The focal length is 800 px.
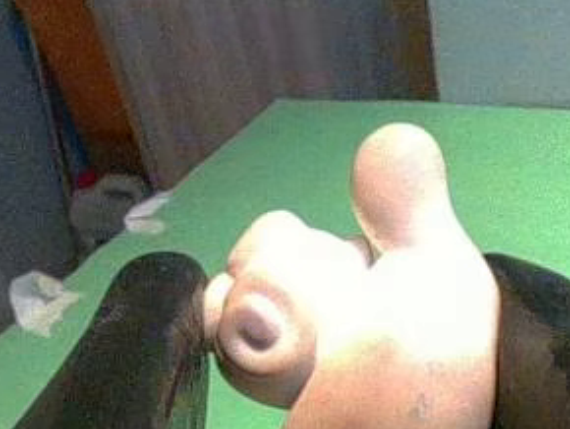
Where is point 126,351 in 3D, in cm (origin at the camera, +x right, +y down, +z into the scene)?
(-1.5, 1.3, 7.4)

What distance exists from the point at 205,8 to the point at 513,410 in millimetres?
925

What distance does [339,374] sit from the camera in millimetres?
79

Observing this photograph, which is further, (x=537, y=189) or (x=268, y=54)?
(x=268, y=54)

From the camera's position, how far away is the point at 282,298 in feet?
0.270

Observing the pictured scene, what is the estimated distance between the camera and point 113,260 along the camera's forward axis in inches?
24.06

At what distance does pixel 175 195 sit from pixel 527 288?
612 mm

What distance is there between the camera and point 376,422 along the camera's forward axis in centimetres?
7.5

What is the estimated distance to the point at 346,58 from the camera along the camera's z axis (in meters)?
0.904

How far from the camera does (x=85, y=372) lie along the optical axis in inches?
2.82

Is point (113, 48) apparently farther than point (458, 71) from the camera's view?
Yes

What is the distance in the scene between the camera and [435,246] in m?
0.084

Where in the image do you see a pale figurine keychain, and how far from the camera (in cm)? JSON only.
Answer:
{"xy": [350, 339], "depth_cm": 7.9}

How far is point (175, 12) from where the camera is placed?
981 mm

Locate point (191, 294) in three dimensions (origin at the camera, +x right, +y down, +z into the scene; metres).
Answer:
(-0.010, 0.009, 0.086)

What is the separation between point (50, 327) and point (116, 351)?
1.651ft

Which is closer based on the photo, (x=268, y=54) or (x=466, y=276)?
(x=466, y=276)
